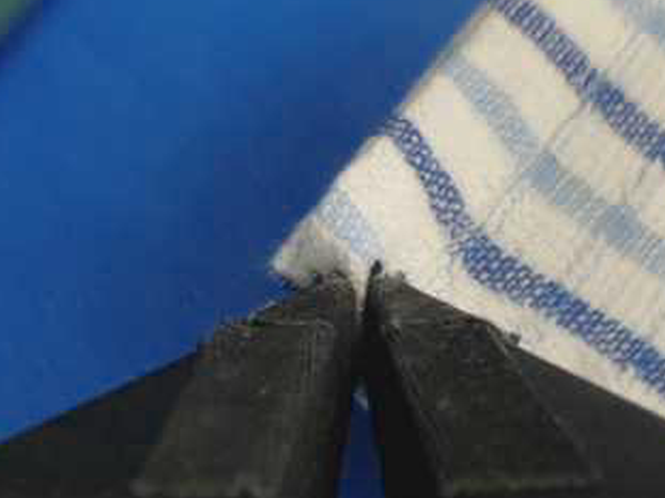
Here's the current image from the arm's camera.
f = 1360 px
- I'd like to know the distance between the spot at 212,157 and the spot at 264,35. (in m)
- roughly 0.024 m
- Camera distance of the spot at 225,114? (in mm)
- roughly 223 mm
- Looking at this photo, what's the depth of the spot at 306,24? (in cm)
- roughly 22.9 cm
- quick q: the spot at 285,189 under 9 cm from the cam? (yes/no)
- no
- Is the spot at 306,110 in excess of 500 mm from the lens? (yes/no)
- no
